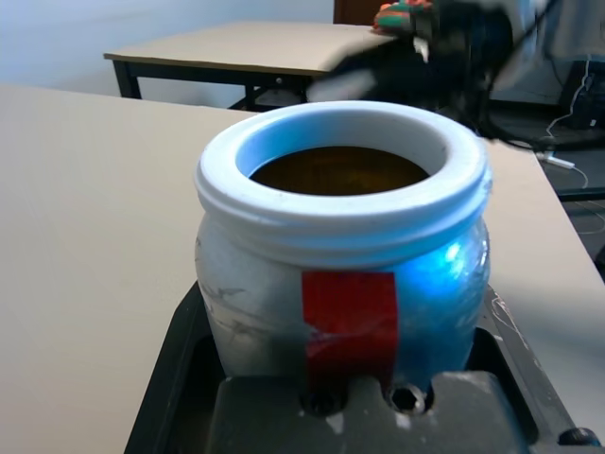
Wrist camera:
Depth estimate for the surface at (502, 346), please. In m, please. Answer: 0.075 m.
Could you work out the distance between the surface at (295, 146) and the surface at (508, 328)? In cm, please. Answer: 6.2 cm.
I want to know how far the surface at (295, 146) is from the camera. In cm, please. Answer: 9.0 cm.
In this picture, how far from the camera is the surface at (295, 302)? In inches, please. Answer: 2.4 in.
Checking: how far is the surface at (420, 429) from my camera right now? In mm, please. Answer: 55 mm.
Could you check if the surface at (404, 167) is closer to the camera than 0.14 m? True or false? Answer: True.
